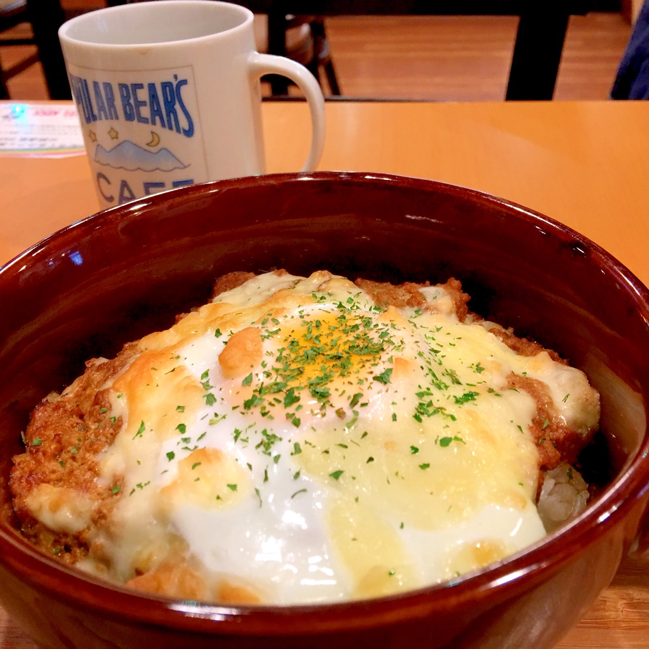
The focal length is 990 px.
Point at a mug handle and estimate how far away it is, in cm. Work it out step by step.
Location: (305, 86)
Edges: (272, 54), (322, 153)
Size in the image = √((322 - 272)² + (153 - 54)²) = 111 px
True size ≈ 4.4 cm
Depth = focal length × true size / size in the image = 990 × 4.4 / 111 = 39.2 cm
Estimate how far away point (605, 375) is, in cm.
29.7
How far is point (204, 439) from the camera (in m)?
0.279
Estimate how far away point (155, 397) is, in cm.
29.1
